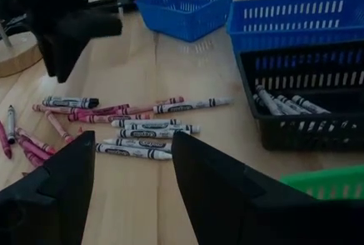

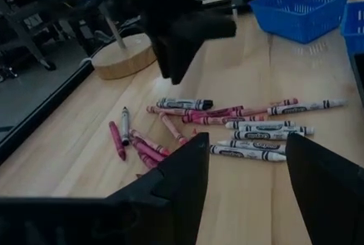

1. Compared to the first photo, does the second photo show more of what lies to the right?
no
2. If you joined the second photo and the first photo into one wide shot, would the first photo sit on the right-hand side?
yes
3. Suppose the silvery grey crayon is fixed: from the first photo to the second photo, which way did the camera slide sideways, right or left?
left
